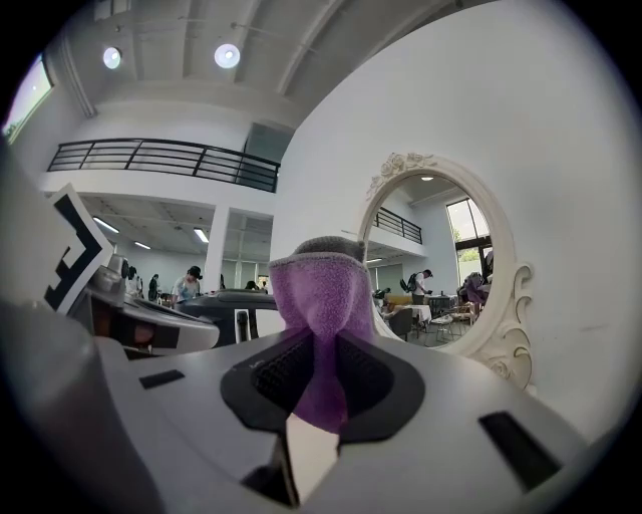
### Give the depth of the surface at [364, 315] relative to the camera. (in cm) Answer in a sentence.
The distance between the lens and the surface at [364, 315] is 10.9 centimetres.

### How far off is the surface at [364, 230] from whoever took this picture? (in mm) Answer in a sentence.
Seen from the camera, the surface at [364, 230] lies at a depth of 626 millimetres.

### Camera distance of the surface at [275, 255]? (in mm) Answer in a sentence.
Seen from the camera, the surface at [275, 255] lies at a depth of 2033 millimetres.

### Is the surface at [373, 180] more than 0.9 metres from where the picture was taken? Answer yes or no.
no

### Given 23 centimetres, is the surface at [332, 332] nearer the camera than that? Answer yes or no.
yes

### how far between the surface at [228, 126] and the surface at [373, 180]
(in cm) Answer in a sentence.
In the real scene, the surface at [228, 126] and the surface at [373, 180] are separated by 407.0 centimetres, point to point.

